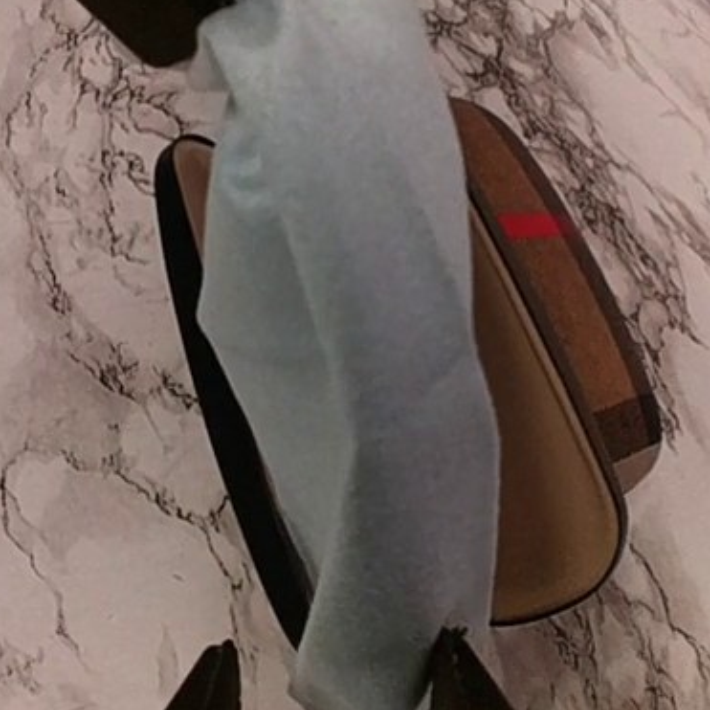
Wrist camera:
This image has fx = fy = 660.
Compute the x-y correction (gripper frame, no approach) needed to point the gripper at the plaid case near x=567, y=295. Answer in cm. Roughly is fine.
right: 7 cm, then up: 1 cm

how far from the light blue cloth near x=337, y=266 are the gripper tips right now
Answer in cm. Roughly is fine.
~7 cm

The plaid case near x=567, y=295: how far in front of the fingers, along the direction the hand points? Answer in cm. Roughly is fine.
~12 cm

